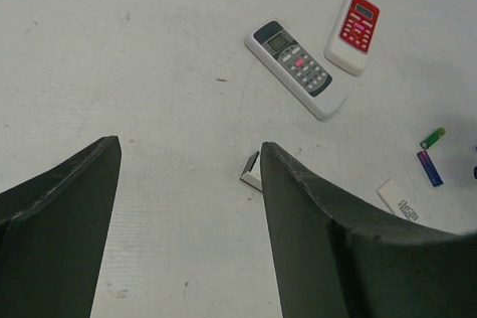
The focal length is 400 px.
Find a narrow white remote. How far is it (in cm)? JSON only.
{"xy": [305, 77], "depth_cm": 44.9}
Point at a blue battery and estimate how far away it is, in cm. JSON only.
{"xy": [430, 169], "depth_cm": 45.7}
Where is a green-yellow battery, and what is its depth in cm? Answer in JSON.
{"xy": [439, 133], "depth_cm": 48.3}
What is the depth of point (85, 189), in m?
0.111
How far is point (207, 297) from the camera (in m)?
0.328
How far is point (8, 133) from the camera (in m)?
0.340
